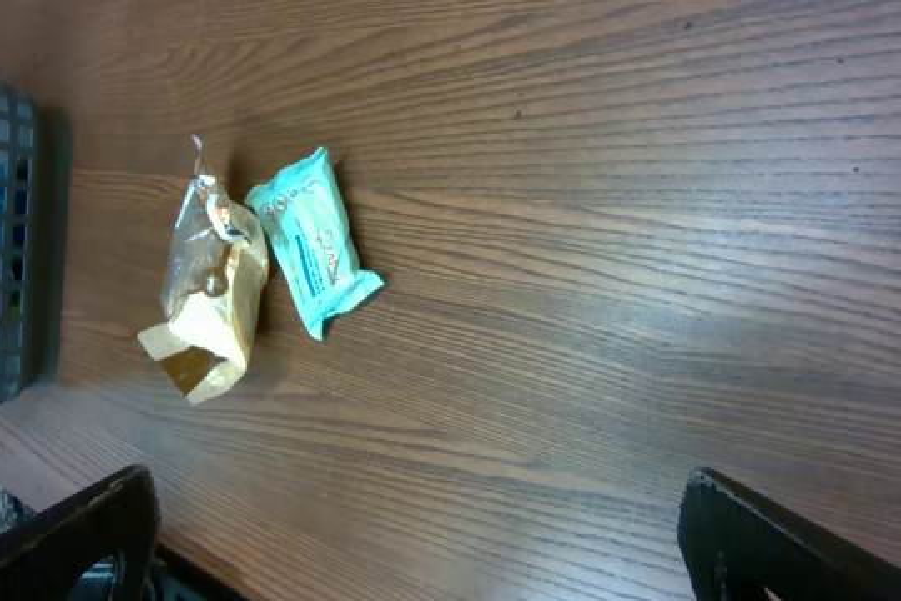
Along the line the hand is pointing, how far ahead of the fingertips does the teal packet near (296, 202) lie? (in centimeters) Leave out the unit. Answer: 32.6
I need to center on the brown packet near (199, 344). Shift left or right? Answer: left
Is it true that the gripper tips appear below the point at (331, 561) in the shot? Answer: no
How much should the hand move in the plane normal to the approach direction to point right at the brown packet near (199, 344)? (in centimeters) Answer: 16.7 left, then 13.2 down
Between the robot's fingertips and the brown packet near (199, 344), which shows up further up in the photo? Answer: the brown packet near (199, 344)
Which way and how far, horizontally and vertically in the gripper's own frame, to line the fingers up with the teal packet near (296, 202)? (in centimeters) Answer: 9.2 left, then 3.2 down
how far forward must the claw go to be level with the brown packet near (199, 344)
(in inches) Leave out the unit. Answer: 11.3
